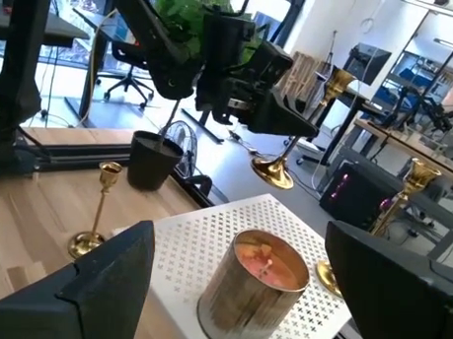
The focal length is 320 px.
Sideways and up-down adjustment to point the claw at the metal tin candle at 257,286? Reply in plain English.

I'd say 0.02 metres to the right and 0.12 metres down.

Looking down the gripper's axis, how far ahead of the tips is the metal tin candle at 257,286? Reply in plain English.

I'd say 0.11 metres.

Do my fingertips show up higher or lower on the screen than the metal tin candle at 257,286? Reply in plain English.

In the image, the fingertips appear higher than the metal tin candle at 257,286.

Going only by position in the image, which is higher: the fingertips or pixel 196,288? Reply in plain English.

In the image, the fingertips appear higher than pixel 196,288.

